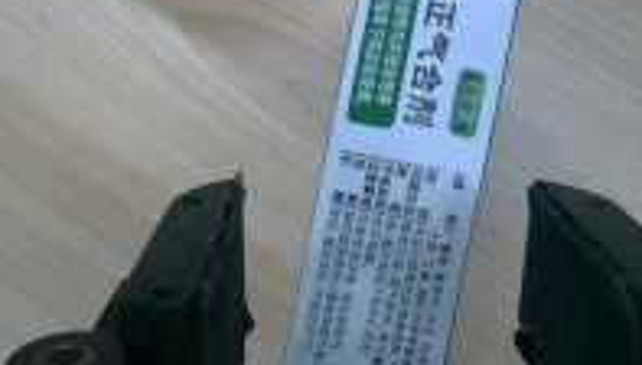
what depth is the spot at (79, 200) at
Answer in millimetres.
220 millimeters
Taking depth into account, what's the distance between the spot at (99, 226) and the spot at (281, 24)? Answer in millimetres.
84 millimeters
What distance is there between the spot at (268, 193) and the spot at (79, 200)? Answer in millimetres.
59 millimeters
